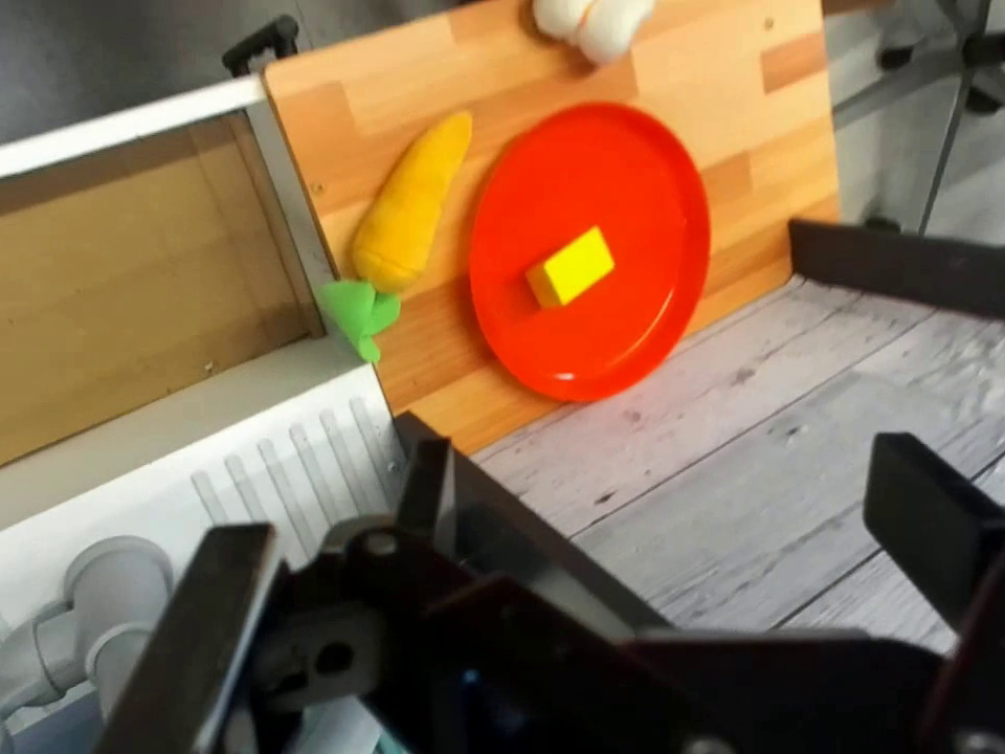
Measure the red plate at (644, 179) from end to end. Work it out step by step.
True size ≈ 18.1 cm
Edge pixels: (588, 103), (588, 401)
Apparent size = 401 − 103 = 298 px
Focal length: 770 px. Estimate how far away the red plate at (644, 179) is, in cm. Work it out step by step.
Distance from the camera = focal length × true size / apparent size = 770 × 18.1 / 298 = 46.8 cm
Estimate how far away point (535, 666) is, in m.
0.082
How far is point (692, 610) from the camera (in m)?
0.327
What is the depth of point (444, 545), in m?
0.130
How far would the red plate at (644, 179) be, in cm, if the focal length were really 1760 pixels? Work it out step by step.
Distance from the camera = focal length × true size / apparent size = 1760 × 18.1 / 298 = 106.9 cm
